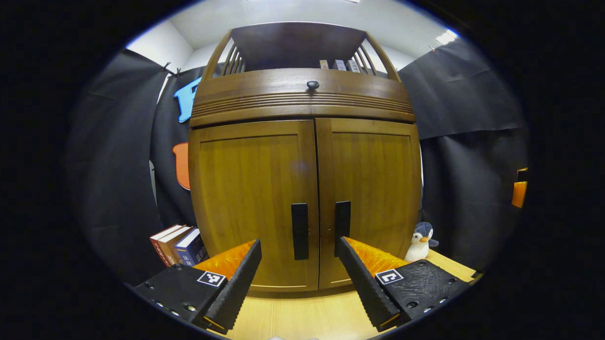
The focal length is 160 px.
distance the spot at pixel <185, 251> and the spot at pixel <337, 179>
I need it in centimetres.
42.4
What is the distance between the camera and the spot at pixel <191, 188>? I need it in centimetres.
26.3
between the spot at pixel <365, 102> and the spot at pixel <191, 120> which is further from camera
spot at pixel <365, 102>
What is the distance between the camera and the spot at pixel <185, 251>? I need it in centimetres.
25.6
